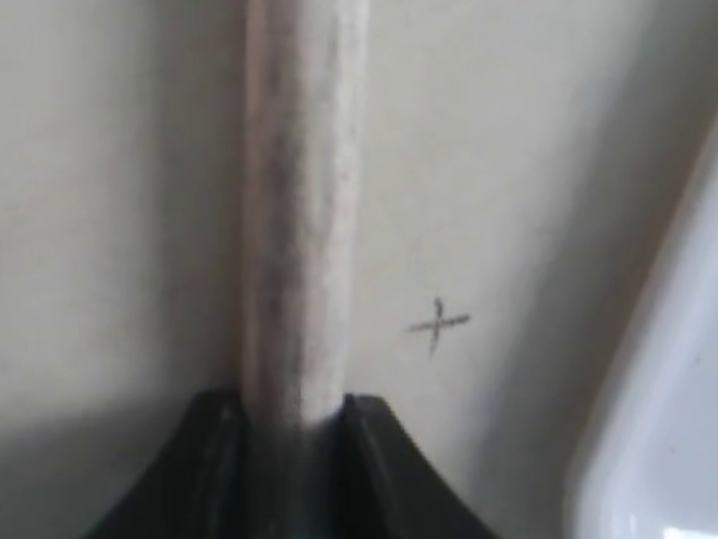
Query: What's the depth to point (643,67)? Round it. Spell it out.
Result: eleven centimetres
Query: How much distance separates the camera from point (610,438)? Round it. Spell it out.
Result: twelve centimetres
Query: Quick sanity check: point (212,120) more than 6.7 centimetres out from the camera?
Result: yep
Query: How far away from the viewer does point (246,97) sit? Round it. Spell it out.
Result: nine centimetres
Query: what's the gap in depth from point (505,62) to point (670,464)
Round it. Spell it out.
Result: three centimetres
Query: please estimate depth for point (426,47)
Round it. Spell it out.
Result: ten centimetres
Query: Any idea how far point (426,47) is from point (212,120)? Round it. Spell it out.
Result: three centimetres
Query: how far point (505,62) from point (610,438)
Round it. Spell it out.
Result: six centimetres
